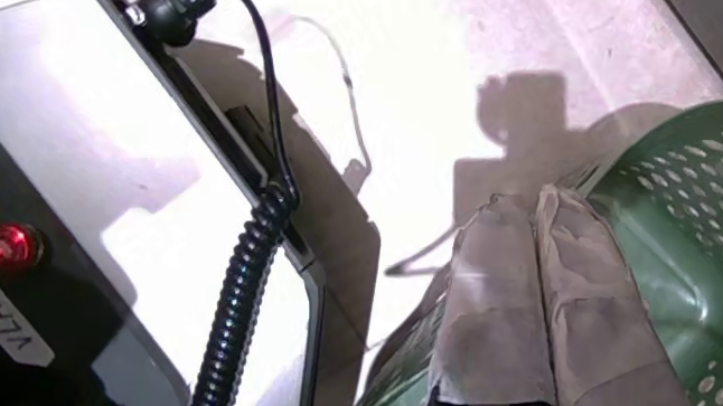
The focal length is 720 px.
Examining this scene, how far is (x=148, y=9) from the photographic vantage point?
445mm

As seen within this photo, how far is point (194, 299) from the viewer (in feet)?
1.49

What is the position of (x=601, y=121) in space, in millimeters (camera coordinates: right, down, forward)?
(207, -72, 617)

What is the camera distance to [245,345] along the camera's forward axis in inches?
16.14

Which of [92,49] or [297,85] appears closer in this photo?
[92,49]

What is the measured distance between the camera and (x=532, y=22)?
61.9cm

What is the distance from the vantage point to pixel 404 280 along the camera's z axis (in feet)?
2.07

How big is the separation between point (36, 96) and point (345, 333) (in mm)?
309

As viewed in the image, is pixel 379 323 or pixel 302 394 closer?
pixel 302 394

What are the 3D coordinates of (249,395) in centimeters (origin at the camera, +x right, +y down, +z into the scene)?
(-6.7, 11.5, 44.3)

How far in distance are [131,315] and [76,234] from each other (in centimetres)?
5.8

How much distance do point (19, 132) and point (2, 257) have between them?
2.91 inches

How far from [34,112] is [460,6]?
33.9 centimetres

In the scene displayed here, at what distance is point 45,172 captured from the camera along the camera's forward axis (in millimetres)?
458

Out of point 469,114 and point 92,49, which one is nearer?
point 92,49

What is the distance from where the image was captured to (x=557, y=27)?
2.025ft

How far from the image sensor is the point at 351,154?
63.2 cm

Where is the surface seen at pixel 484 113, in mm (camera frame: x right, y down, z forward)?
(104, -78, 624)

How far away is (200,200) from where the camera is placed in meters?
0.45

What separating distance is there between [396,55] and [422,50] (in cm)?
2.2

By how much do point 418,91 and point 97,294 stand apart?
0.998 ft
